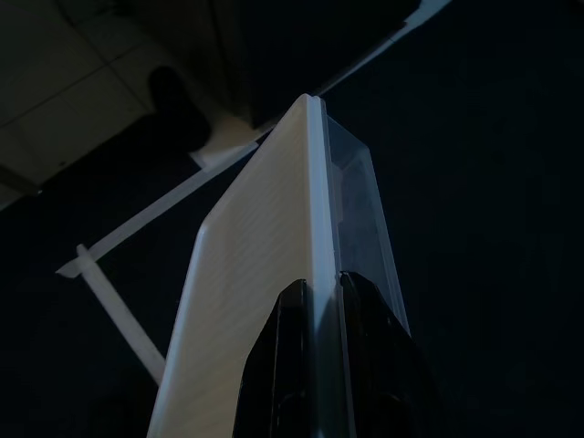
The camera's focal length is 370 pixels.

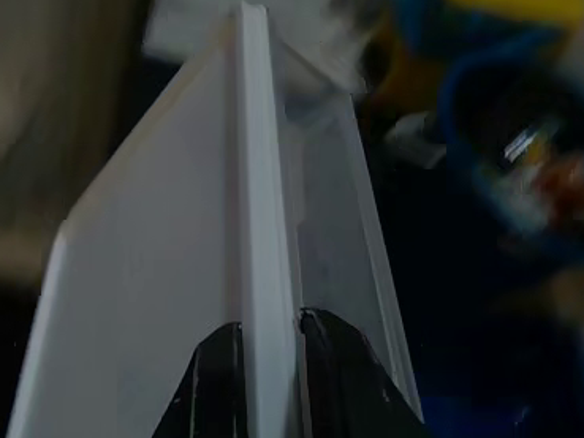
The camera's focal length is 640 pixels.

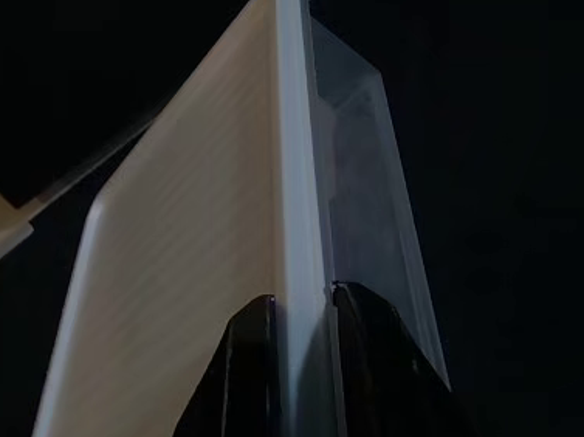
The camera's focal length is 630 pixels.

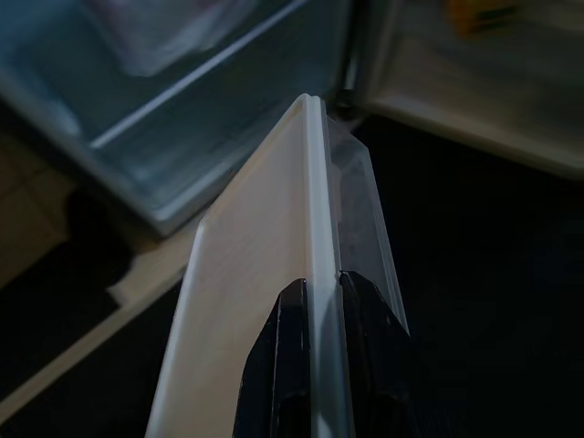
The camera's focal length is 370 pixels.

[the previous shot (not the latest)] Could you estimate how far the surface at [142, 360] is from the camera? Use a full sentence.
From the look of it, the surface at [142, 360] is 212 mm from the camera.

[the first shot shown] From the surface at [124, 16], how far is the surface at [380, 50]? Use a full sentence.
Going straight from the surface at [124, 16] to the surface at [380, 50] covers 639 mm.

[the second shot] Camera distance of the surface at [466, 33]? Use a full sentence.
The depth of the surface at [466, 33] is 909 mm.

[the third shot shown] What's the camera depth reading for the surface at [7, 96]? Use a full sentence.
From where the picture was taken, the surface at [7, 96] is about 504 mm away.

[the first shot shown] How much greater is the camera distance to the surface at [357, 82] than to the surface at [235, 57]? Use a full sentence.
Depth-wise, the surface at [357, 82] exceeds the surface at [235, 57] by 272 mm.

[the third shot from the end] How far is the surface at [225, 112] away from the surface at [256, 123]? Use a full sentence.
The actual distance between the surface at [225, 112] and the surface at [256, 123] is close to 29 mm.

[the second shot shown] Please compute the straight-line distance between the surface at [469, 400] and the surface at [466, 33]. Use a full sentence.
From the surface at [469, 400] to the surface at [466, 33] it is 499 mm.

